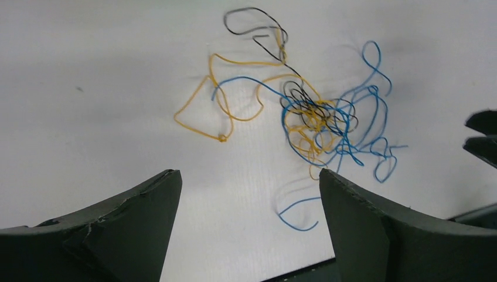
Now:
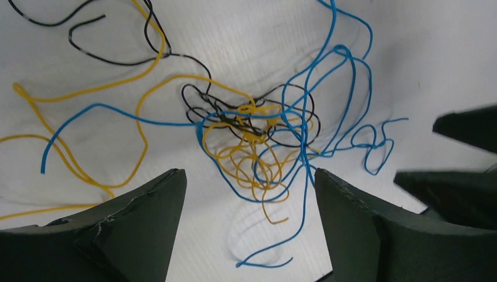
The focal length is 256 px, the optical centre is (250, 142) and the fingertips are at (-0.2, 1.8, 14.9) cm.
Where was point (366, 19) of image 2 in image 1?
[389, 77]
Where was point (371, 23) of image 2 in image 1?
[392, 80]
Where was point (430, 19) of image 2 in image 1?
[427, 88]
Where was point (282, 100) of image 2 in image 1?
[336, 107]
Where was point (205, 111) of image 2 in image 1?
[294, 99]
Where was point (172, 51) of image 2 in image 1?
[286, 63]
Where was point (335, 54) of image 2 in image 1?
[368, 91]
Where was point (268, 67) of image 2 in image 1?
[329, 88]
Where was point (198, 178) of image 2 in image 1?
[274, 142]
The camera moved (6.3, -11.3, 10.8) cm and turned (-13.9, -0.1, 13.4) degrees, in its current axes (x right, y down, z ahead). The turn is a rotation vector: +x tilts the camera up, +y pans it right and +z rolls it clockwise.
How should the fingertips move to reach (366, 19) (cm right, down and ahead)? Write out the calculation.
In image 1: (389, 77)
Lens distortion: small
Without the rotation = (389, 77) rotated by (13.9, 0.1, -13.4) degrees = (377, -30)
Disparity in y = -30 - 19 = -49 px
Pixels from centre = -30 - 142 = -172 px
Depth = (focal length * move down - pixels from centre * move ahead) / disparity = (256 * (-11.3) - (-172) * 10.8) / (-49) = (-2892.8 - (-1857.6)) / (-49) = -1035.2 / (-49) = 21.1 cm
Right of the camera: about 9.7 cm
Down from the camera: about -10.2 cm
Offset = (right, down, depth) - fingertips = (9.7, -10.2, 21.1) - (-0.2, 1.8, 14.9) = (9.9, -12.0, 6.2) cm
Would the fingertips close on that exact spot? no
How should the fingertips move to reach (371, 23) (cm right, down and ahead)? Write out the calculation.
In image 1: (392, 80)
Lens distortion: small
Without the rotation = (392, 80) rotated by (13.9, 0.1, -13.4) degrees = (381, -28)
Disparity in y = -28 - 23 = -51 px
Pixels from centre = -28 - 142 = -170 px
Depth = (focal length * move down - pixels from centre * move ahead) / disparity = (256 * (-11.3) - (-170) * 10.8) / (-51) = (-2892.8 - (-1836)) / (-51) = -1056.8 / (-51) = 20.7 cm
Right of the camera: about 9.9 cm
Down from the camera: about -9.7 cm
Offset = (right, down, depth) - fingertips = (9.9, -9.7, 20.7) - (-0.2, 1.8, 14.9) = (10.1, -11.5, 5.8) cm
Would the fingertips close on that exact spot? no
